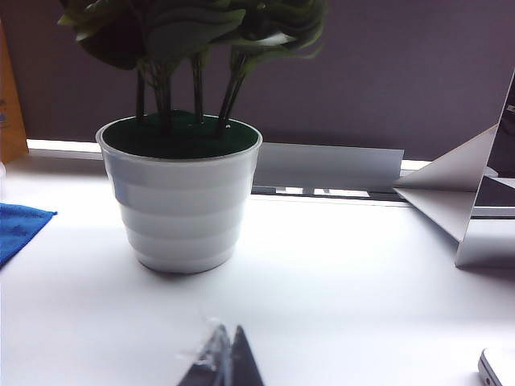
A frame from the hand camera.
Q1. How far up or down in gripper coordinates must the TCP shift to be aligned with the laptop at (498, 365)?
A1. down by 165 mm

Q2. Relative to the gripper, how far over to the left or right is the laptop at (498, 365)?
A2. right by 183 mm

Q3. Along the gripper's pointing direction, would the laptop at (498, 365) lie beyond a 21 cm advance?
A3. no

